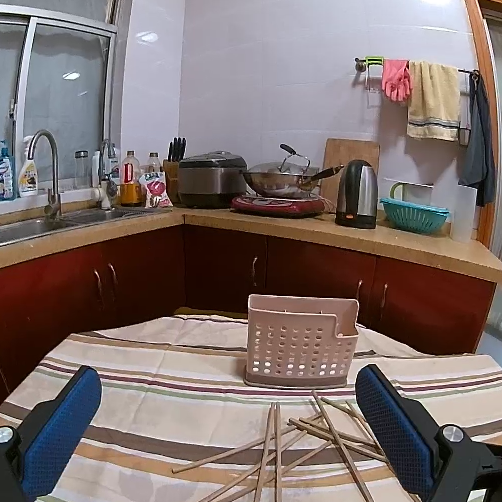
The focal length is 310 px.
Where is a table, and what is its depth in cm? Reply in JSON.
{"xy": [129, 409], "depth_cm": 43.5}
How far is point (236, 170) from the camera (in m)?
1.263
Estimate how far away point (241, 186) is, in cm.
129.7
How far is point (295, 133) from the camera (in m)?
1.369
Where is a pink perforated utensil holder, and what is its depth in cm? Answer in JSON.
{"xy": [301, 348], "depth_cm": 47.1}
